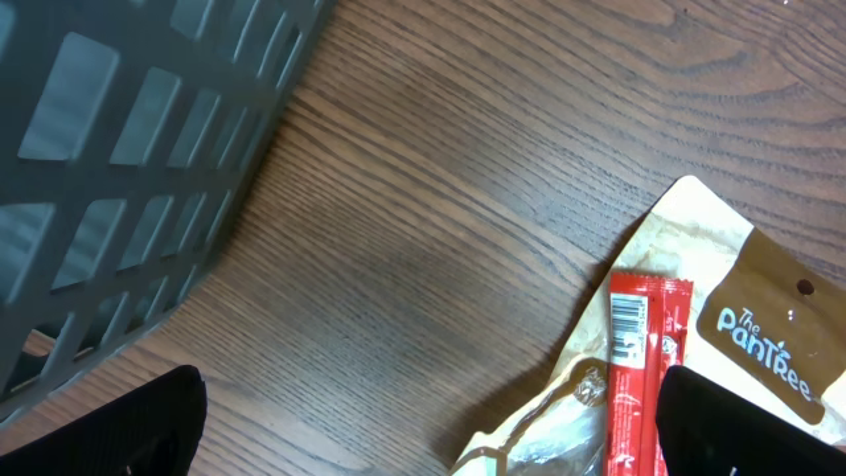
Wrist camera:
> Which gripper side, left or right, should face away from the red stick pack located at (651, 298) for a sideways push, as the camera sees it?
Left
> Would rotating the camera to the left push the packet located at (764, 345) further from the centre of view?
Yes
> To get the red stick pack located at (651, 298) farther from the gripper, should someone slide it left or right in the camera image?
Right
